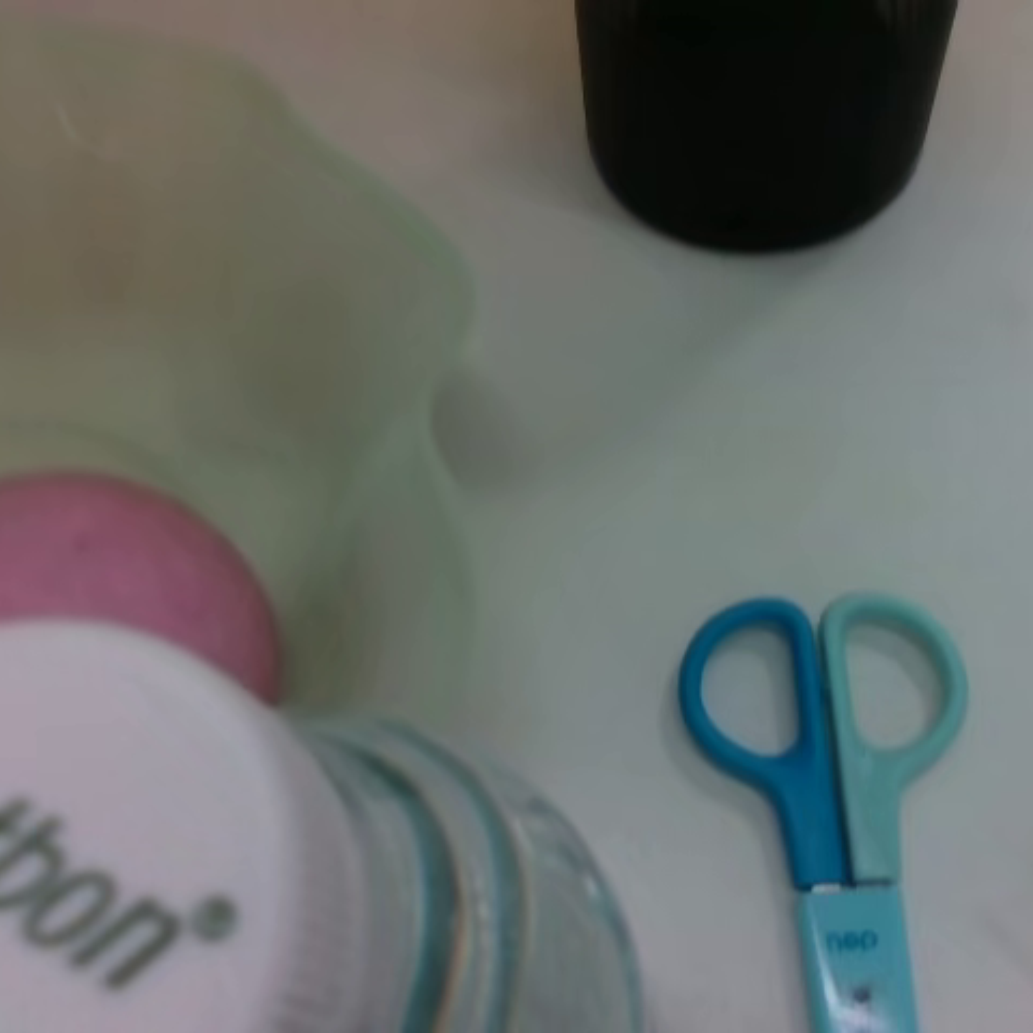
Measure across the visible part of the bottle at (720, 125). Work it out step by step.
Real size ≈ 7.3 cm
Edge pixels: (588, 125), (926, 125)
Apparent size = 926 - 588 = 338 px
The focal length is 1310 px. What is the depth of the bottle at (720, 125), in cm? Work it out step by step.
Distance from the camera = focal length · real size / apparent size = 1310 · 7.3 / 338 = 28.3 cm
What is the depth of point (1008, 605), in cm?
25.6
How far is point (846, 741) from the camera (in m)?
0.242
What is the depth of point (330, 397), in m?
0.276
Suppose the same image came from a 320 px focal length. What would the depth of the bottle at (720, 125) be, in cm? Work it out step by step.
Distance from the camera = focal length · real size / apparent size = 320 · 7.3 / 338 = 6.9 cm
